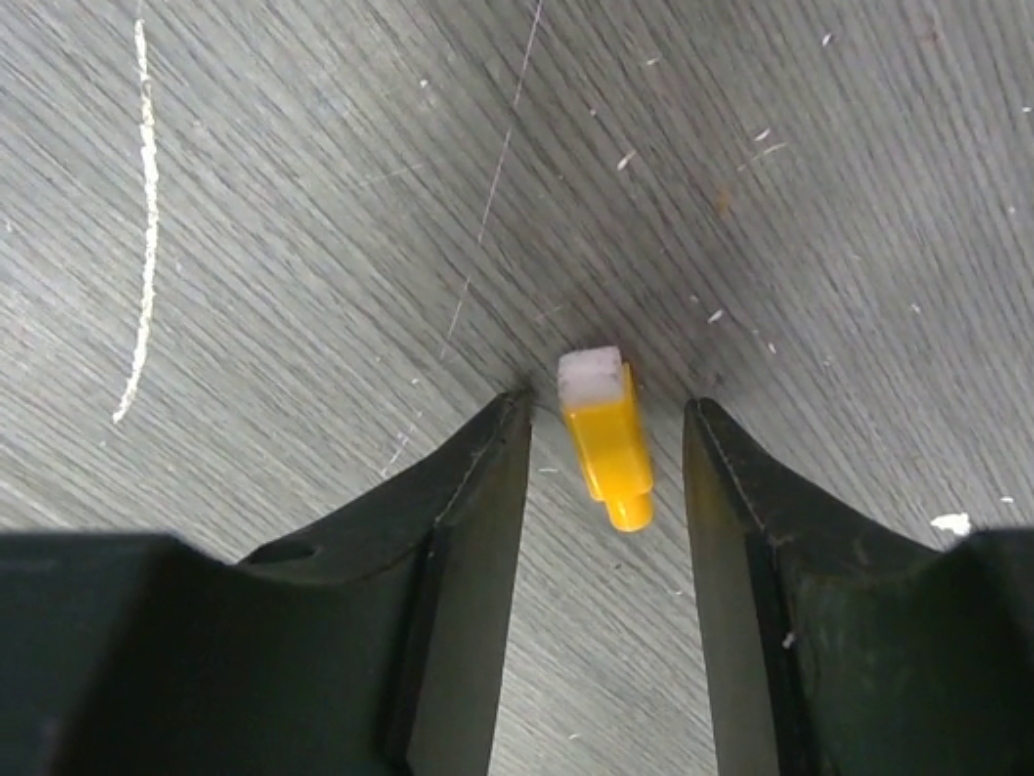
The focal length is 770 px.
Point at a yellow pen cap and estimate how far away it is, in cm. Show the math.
Location: (604, 436)
Opposite edges: (576, 447), (641, 433)
Span in pixels = √((641 − 576)² + (447 − 433)²) = 66 px
Actual span ≈ 1.2 cm
Distance from the camera = focal length × actual span / span in pixels = 770 × 1.2 / 66 = 14.0 cm
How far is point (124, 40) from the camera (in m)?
0.110
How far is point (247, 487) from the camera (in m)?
0.160
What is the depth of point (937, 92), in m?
0.119
